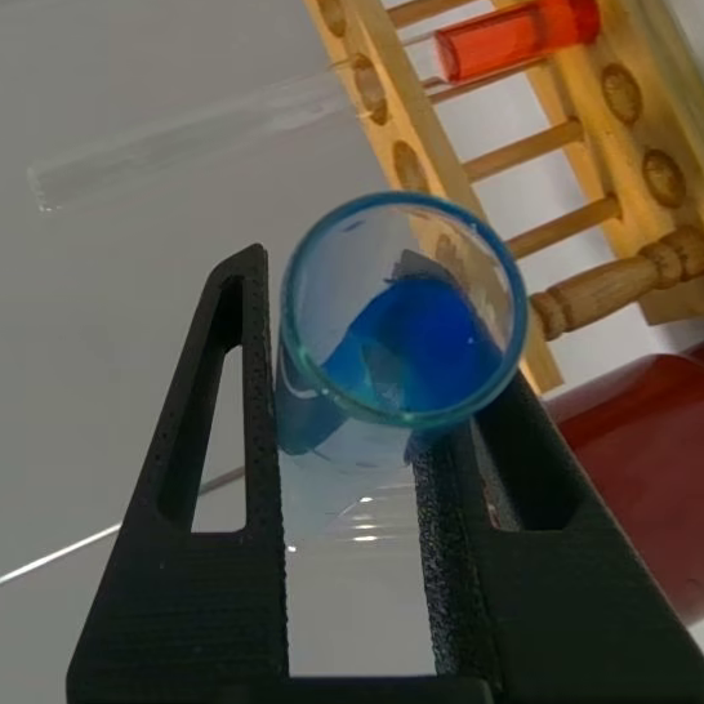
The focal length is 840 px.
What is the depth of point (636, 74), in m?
0.25
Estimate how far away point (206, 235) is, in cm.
44.8
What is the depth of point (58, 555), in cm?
42.1
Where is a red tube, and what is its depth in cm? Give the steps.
Location: (546, 25)
Opposite edges: (440, 57), (597, 7)
Apparent span = √((597 - 440)² + (57 - 7)²) = 165 px
Physical span ≈ 5.2 cm
Distance = focal length · physical span / apparent span = 840 · 5.2 / 165 = 26.5 cm
